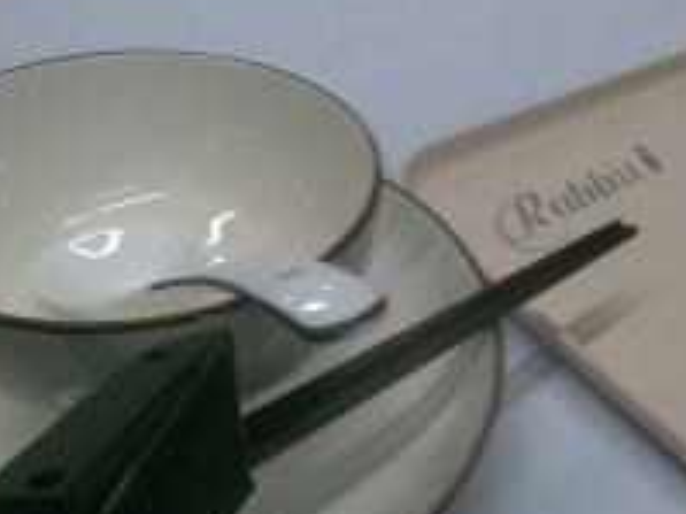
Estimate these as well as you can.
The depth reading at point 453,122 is 345 mm.
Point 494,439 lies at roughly 217 mm from the camera.
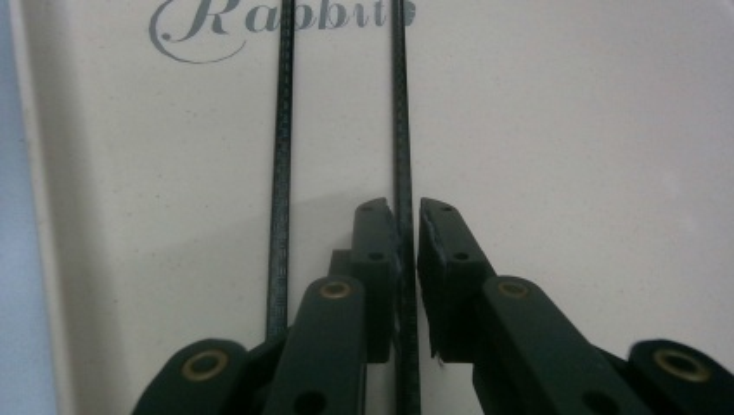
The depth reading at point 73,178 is 97 mm.
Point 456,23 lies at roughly 159 mm from the camera.
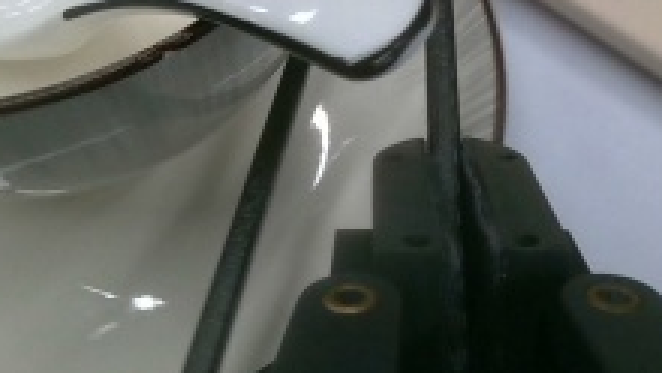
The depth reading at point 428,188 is 90 mm.
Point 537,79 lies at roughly 180 mm from the camera.
